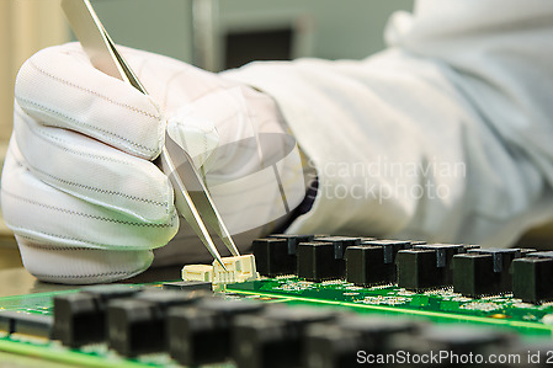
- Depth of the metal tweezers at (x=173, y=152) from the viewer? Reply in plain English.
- Depth: 44.6 centimetres.
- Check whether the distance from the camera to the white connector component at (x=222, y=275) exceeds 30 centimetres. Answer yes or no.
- Yes.
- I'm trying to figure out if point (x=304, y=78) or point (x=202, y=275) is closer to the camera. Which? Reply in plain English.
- It's point (x=202, y=275).
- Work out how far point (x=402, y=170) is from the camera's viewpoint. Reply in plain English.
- Its depth is about 55.4 centimetres.
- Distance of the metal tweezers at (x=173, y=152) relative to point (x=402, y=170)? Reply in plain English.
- Close to 14.1 centimetres.
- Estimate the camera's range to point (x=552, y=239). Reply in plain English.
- About 63.2 centimetres from the camera.
